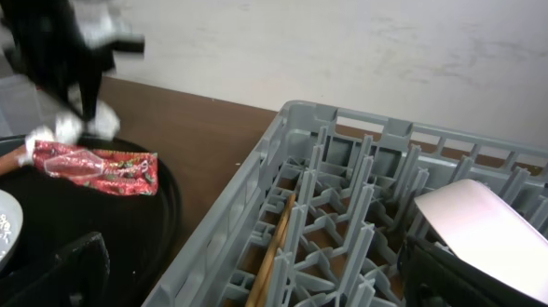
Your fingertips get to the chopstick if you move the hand 1.0cm right, 14.6cm down and 10.8cm forward.
